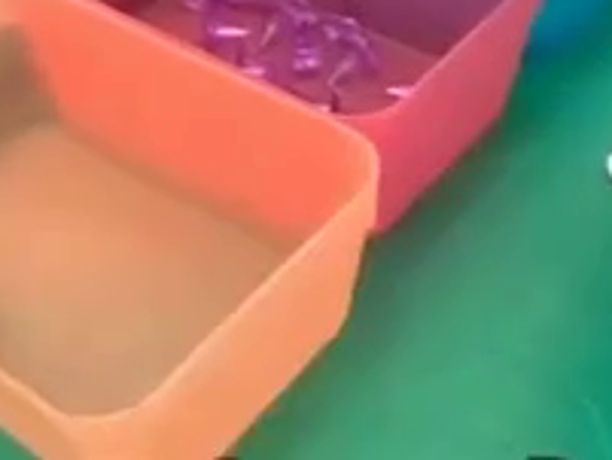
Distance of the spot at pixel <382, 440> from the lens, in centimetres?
around 31.9 cm
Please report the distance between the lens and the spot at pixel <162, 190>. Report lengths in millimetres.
around 402 mm
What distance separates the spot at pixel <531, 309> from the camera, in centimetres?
around 35.5 cm
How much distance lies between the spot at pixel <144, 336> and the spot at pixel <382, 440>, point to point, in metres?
around 0.094 m
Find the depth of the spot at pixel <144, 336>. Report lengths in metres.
around 0.352 m
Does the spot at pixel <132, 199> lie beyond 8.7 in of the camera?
yes
